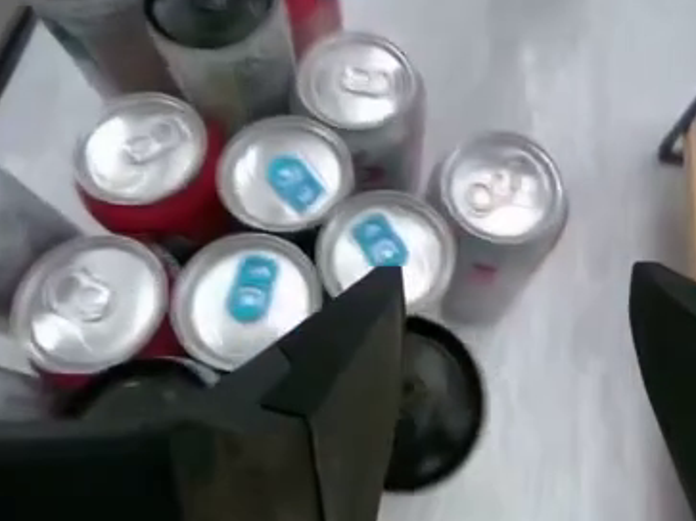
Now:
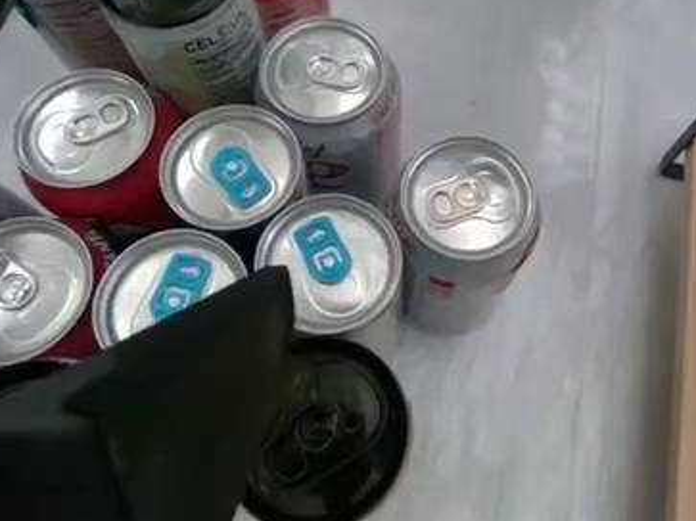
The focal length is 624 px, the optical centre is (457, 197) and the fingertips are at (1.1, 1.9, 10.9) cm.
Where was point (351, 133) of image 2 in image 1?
[387, 135]
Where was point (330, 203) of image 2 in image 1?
[381, 200]
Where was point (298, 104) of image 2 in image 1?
[336, 113]
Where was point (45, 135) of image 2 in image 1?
[102, 157]
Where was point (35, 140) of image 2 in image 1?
[93, 163]
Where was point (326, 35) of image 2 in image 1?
[357, 48]
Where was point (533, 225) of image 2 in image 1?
[563, 208]
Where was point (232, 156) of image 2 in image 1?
[285, 164]
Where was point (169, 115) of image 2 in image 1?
[216, 131]
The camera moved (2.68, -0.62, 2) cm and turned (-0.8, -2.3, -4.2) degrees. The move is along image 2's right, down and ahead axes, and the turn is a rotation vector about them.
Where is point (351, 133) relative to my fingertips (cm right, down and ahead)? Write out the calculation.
Match in image 1: (387, 135)
Lens distortion: small
Corrected for the turn = (387, 135) rotated by (0.8, 2.3, 4.2) degrees = (417, 122)
Disparity in x = 417 − 351 = 66 px
Pixels from centre = 417 − 457 = -40 px
Depth = (focal length × move right − pixels from centre × move ahead) ÷ disparity = (624 × 2.68 − (-40) × 2) ÷ 66 = (1672.32 − (-80)) ÷ 66 = 1752.32 ÷ 66 = 26.6 cm
Right of the camera = (x − centre x) × depth ÷ focal length = (351 − 457) × 26.6 ÷ 624 = -4.5 cm
Down from the camera = (y − centre y) × depth ÷ focal length = (133 − 197) × 26.6 ÷ 624 = -2.7 cm
From the fingertips = (right, down, depth) − fingertips = (-4.5, -2.7, 26.6) − (1.1, 1.9, 10.9) = (-5.6, -4.6, 15.7) cm
Between the fingers? no
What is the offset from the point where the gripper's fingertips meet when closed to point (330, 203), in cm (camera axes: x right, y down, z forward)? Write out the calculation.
Match in image 1: (381, 200)
Lens distortion: small
Corrected for the turn = (381, 200) rotated by (0.8, 2.3, 4.2) degrees = (407, 187)
Disparity in x = 407 − 330 = 77 px
Pixels from centre = 407 − 457 = -50 px
Depth = (focal length × move right − pixels from centre × move ahead) ÷ disparity = (624 × 2.68 − (-50) × 2) ÷ 77 = (1672.32 − (-100)) ÷ 77 = 1772.32 ÷ 77 = 23.0 cm
Right of the camera = (x − centre x) × depth ÷ focal length = (330 − 457) × 23.0 ÷ 624 = -4.7 cm
Down from the camera = (y − centre y) × depth ÷ focal length = (203 − 197) × 23.0 ÷ 624 = 0.2 cm
From the fingertips = (right, down, depth) − fingertips = (-4.7, 0.2, 23.0) − (1.1, 1.9, 10.9) = (-5.8, -1.7, 12.1) cm
Between the fingers? no
